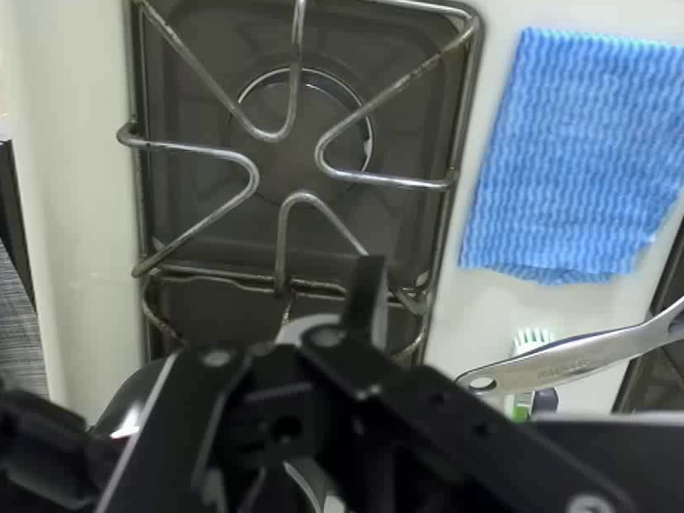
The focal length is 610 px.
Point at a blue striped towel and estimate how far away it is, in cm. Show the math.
Position in the image: (606, 128)
Opposite edges: (568, 282), (631, 39)
Span in the image = sqrt((631 - 568)^2 + (282 - 39)^2) = 251 px
Physical span: about 18.0 cm
Distance = focal length * physical span / span in the image = 610 * 18.0 / 251 = 43.7 cm
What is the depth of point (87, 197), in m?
0.42
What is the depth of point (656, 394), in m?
0.52
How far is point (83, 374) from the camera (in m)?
0.49
